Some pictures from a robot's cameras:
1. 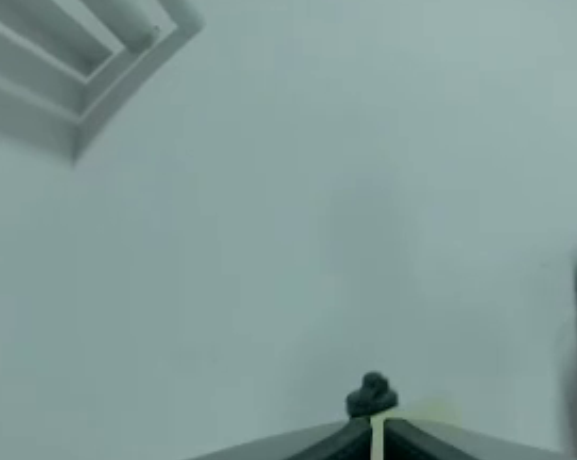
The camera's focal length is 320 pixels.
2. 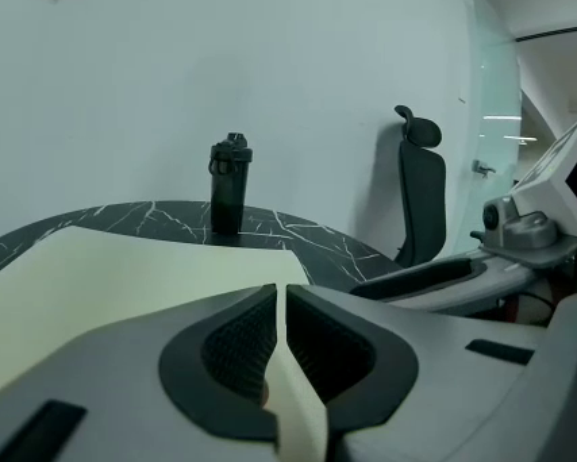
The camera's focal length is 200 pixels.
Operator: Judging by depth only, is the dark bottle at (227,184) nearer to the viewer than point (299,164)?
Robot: Yes
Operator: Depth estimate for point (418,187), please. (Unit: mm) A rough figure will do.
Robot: 709 mm
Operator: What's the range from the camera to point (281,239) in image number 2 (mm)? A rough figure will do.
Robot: 449 mm
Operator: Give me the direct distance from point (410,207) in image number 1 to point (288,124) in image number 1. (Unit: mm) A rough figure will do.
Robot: 435 mm
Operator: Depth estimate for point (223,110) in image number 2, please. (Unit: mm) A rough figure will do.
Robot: 655 mm
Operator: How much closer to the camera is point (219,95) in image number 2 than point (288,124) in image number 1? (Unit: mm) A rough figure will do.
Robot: 340 mm
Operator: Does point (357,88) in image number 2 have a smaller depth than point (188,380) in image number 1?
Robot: Yes
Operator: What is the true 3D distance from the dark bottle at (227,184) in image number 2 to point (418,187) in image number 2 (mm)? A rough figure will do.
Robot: 713 mm
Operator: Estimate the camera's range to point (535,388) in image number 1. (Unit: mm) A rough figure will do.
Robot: 684 mm
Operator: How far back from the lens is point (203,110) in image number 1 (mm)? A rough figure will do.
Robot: 1039 mm
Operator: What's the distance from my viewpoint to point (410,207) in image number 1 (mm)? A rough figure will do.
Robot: 859 mm
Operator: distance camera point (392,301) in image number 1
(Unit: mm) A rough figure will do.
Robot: 826 mm
